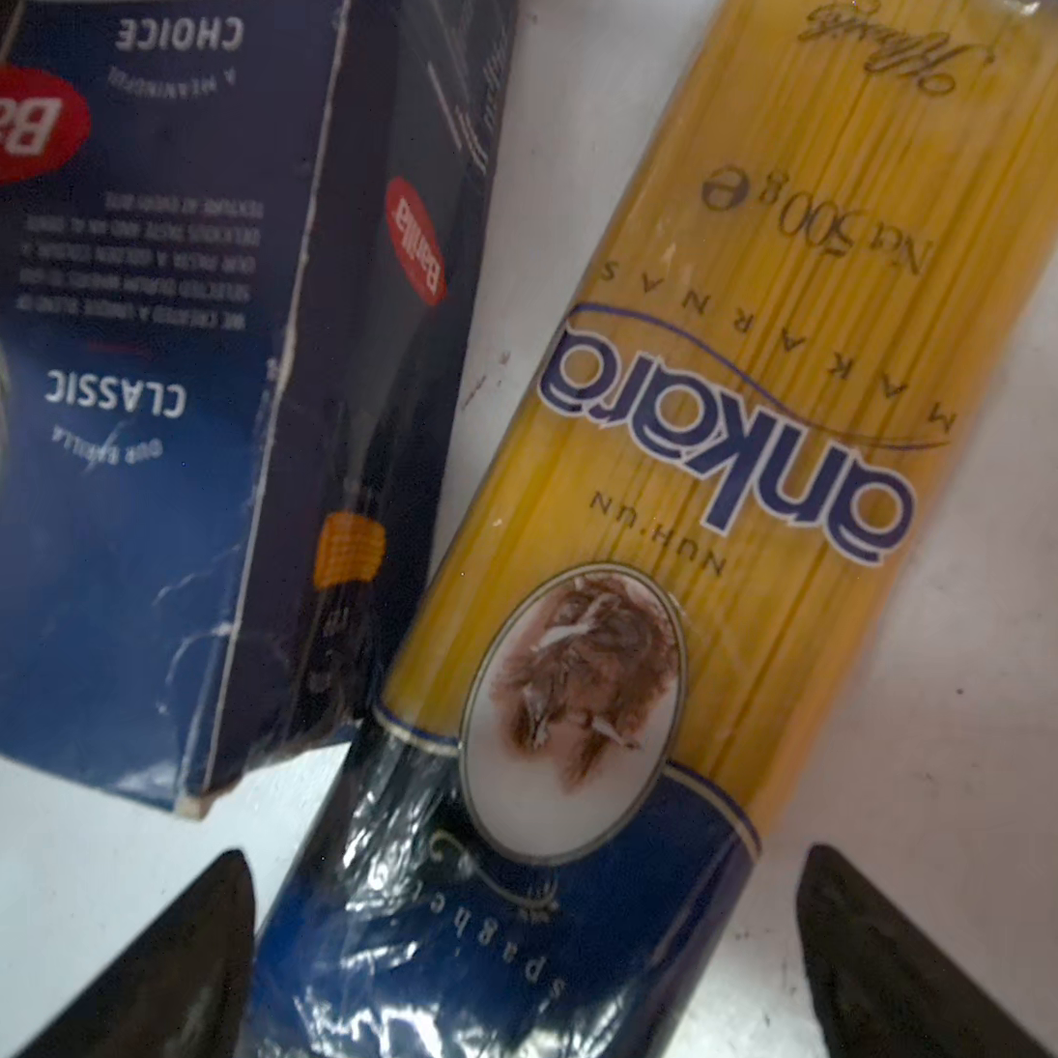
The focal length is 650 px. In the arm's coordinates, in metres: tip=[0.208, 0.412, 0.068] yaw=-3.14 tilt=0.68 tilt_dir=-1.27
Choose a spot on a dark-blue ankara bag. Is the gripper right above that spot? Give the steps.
Dark-blue ankara bag: at (781, 338)
Going straight down, the gripper lands at: (563, 830)
Error right in the image ≈ 0.044 m
Error up in the image ≈ 0.089 m
Image right, in the arm's axes = (cos(yaw), sin(yaw)) = (cos(-3.14), sin(-3.14)) = (-1.000, -0.002)
Image up, in the arm's axes = (-sin(yaw), cos(yaw)) = (0.002, -1.000)
Move = error right × image right + error up × image up = 0.044 × (-1.000, -0.002) + 0.089 × (0.002, -1.000) = (-0.044, -0.089) m
Target = tip + move = (0.208, 0.412) + (-0.044, -0.089) = (0.164, 0.323) m
Length of the move = √((-0.044)² + (-0.089)²) = 0.099 m
Lined up (within 0.02 m)? 0.099 ≥ 0.02, so no
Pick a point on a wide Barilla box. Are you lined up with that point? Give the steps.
Wide Barilla box: at (77, 388)
Going straight down, the gripper lands at: (563, 830)
Error right in the image ≈ -0.073 m
Error up in the image ≈ 0.071 m
Image right, in the arm's axes = (cos(yaw), sin(yaw)) = (cos(-3.14), sin(-3.14)) = (-1.000, -0.002)
Image up, in the arm's axes = (-sin(yaw), cos(yaw)) = (0.002, -1.000)
Move = error right × image right + error up × image up = -0.073 × (-1.000, -0.002) + 0.071 × (0.002, -1.000) = (0.073, -0.071) m
Target = tip + move = (0.208, 0.412) + (0.073, -0.071) = (0.281, 0.341) m
Length of the move = √(0.073² + (-0.071)²) = 0.102 m
Lined up (within 0.02 m)? 0.102 ≥ 0.02, so no
